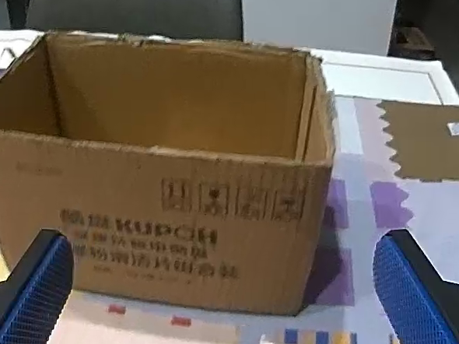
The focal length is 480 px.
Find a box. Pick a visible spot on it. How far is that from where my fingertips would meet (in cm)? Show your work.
Where the fingertips would meet: at (227, 235), depth: about 12.9 cm
Box: at (179, 162), depth: about 25.9 cm
Forward = object depth - fingertip depth = 25.9 - 12.9 = 13.0 cm
Right of the fingertips: about -2.5 cm
Down from the fingertips: about -0.4 cm
Total distance = sqrt(forward^2 + right^2 + down^2) = sqrt(13.0^2 + (-2.5)^2 + (-0.4)^2) = 13.2 cm
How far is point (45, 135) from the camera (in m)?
0.408
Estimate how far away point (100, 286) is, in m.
0.335
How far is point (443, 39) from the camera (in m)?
2.615
